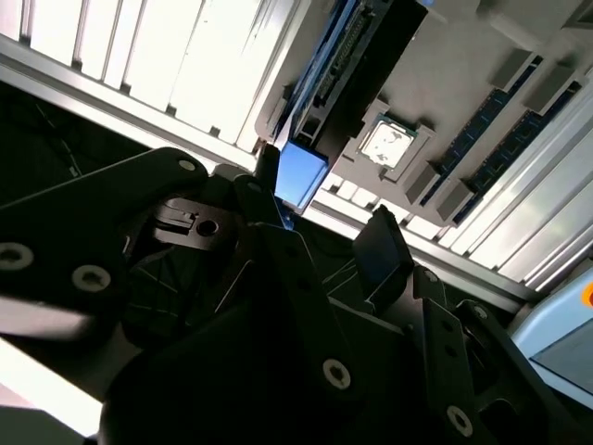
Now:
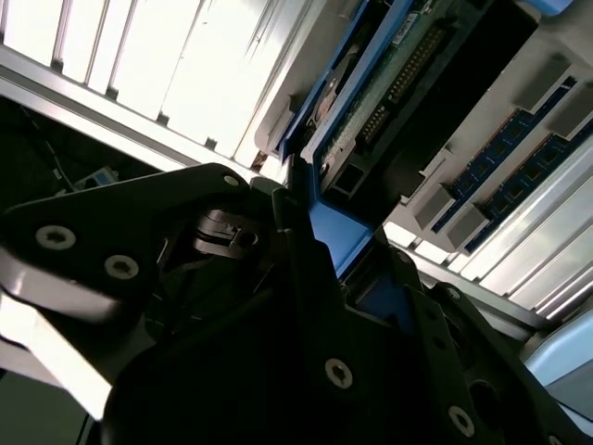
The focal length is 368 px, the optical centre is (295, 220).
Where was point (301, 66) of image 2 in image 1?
[294, 56]
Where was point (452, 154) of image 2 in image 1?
[435, 132]
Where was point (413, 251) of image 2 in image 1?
[405, 227]
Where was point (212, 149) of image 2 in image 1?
[216, 136]
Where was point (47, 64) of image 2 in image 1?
[68, 64]
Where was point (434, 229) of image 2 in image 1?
[421, 203]
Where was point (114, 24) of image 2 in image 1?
[126, 25]
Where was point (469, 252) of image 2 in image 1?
[456, 224]
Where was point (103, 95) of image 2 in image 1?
[117, 90]
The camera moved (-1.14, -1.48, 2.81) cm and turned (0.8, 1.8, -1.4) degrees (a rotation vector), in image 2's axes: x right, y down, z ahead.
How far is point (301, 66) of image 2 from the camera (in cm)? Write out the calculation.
Same point in image 1: (294, 56)
Lens distortion: small
With the camera's turn undone = (294, 56) rotated by (-0.8, -1.8, 1.4) degrees = (286, 62)
Shift in x = 286 - 301 = -15 px
Pixels from centre = 286 - 295 = -9 px
Depth = (focal length × move right - pixels from centre × move ahead) / shift = (368 × (-1.14) - (-9) × 2.81) / (-15) = (-419.52 - (-25.29)) / (-15) = -394.23 / (-15) = 26.3 cm
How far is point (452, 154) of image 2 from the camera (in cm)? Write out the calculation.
Same point in image 1: (435, 132)
Lens distortion: small
With the camera's turn undone = (435, 132) rotated by (-0.8, -1.8, 1.4) degrees = (424, 142)
Shift in x = 424 - 452 = -28 px
Pixels from centre = 424 - 295 = 129 px
Depth = (focal length × move right - pixels from centre × move ahead) / shift = (368 × (-1.14) - 129 × 2.81) / (-28) = (-419.52 - 362.49) / (-28) = -782.01 / (-28) = 27.9 cm
